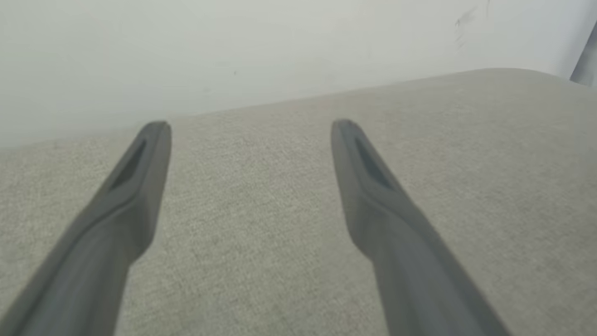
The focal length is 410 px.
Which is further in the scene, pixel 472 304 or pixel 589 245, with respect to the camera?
pixel 589 245

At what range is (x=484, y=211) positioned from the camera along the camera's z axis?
27.5 centimetres

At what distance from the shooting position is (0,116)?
1.321 feet

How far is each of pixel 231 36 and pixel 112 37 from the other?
14.4 cm

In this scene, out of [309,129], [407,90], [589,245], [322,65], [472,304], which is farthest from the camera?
[322,65]

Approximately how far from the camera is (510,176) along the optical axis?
315 millimetres

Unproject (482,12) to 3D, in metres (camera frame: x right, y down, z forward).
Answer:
(0.326, -0.275, 0.713)

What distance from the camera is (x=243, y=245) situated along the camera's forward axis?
0.226 metres

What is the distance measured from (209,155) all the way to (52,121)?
0.254 m

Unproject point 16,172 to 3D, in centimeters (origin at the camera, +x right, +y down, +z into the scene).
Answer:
(-18.8, 0.4, 26.1)

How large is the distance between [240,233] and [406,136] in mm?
182

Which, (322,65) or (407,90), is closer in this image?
(407,90)

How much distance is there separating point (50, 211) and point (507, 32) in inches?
32.09

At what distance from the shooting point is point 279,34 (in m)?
0.529

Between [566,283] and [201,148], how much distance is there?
0.780 feet

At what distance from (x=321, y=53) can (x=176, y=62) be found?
217mm

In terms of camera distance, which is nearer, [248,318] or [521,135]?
[248,318]

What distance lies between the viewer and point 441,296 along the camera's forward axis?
6.6 centimetres

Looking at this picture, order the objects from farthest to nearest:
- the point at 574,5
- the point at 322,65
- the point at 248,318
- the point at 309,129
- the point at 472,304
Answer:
the point at 574,5 → the point at 322,65 → the point at 309,129 → the point at 248,318 → the point at 472,304

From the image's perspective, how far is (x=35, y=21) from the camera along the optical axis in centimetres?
36.9

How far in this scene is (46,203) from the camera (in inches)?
9.30

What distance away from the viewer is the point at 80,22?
15.45 inches

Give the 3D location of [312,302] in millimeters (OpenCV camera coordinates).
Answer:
(6, 61, 203)
